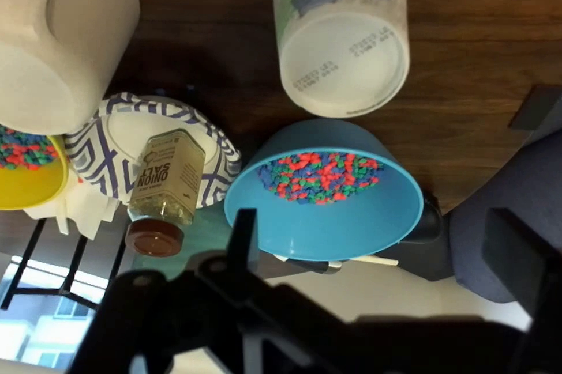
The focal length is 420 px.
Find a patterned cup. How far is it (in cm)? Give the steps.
Position in the image: (344, 51)
Endpoints: (276, 40), (408, 33)
Apparent size = √((408 − 276)² + (40 − 33)²) = 132 px
Actual size ≈ 5.9 cm
Distance = focal length × actual size / apparent size = 420 × 5.9 / 132 = 18.8 cm
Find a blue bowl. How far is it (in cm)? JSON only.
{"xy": [325, 227], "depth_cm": 43.7}
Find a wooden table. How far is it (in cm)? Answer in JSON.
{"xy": [490, 34], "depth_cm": 30.6}
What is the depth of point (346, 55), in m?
0.195
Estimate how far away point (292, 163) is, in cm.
38.7
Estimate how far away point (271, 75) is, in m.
0.342
